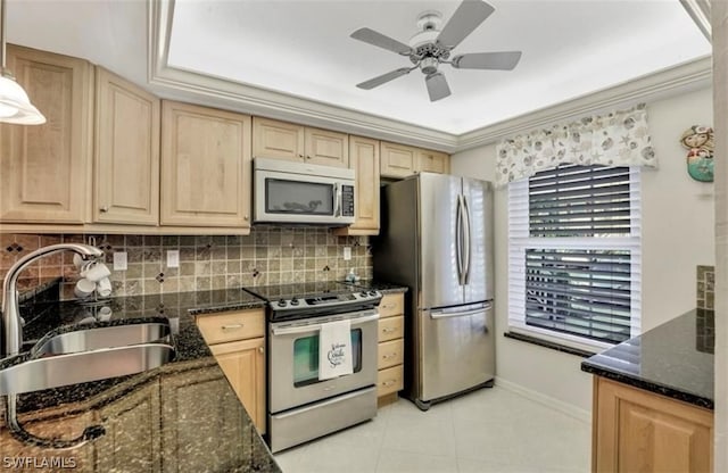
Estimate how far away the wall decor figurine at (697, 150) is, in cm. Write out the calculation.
Edge pixels: (698, 125), (697, 181)
Physical size ~ 32.4 cm
Size in the image = sqrt((698 - 697)**2 + (181 - 125)**2) = 56 px
Focal length ~ 350 px
Depth = focal length * physical size / size in the image = 350 * 32.4 / 56 = 202.5 cm
